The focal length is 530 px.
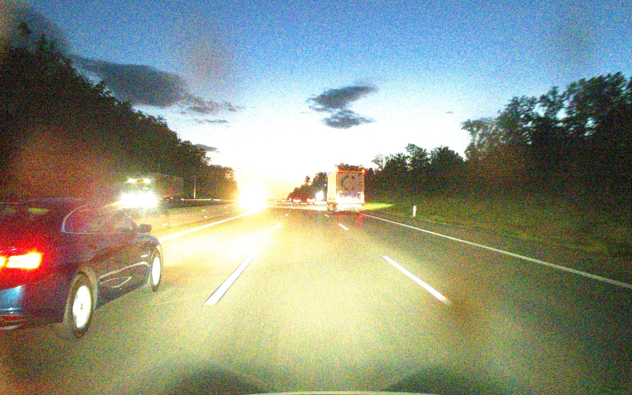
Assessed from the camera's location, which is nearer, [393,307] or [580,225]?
[393,307]

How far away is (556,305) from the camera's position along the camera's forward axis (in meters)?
7.92

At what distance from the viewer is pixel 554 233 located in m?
23.6

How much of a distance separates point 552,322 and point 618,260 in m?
8.95

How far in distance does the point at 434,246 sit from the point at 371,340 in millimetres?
12022

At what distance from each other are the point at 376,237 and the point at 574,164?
791 inches

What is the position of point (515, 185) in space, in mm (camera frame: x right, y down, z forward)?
(14770, -645, 40344)

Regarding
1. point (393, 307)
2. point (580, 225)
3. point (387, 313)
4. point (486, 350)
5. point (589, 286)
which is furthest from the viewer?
point (580, 225)

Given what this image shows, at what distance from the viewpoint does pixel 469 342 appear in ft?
18.9

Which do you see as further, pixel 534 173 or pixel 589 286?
pixel 534 173

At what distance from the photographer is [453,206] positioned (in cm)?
4749

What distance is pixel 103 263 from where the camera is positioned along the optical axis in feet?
20.0

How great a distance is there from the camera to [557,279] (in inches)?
407

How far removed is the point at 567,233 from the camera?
22.9m

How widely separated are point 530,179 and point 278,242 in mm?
28331

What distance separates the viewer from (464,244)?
60.1ft

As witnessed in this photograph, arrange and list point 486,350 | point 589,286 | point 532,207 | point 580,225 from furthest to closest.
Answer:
point 532,207
point 580,225
point 589,286
point 486,350

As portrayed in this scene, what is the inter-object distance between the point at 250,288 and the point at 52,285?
436cm

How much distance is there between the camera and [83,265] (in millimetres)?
5619

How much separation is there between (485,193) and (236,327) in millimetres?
42623

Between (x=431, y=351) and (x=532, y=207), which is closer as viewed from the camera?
(x=431, y=351)

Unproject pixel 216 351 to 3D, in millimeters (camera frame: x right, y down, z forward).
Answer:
(-1078, 1541, 5480)

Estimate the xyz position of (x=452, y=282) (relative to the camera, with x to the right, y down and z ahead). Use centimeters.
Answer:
(244, 157, 986)
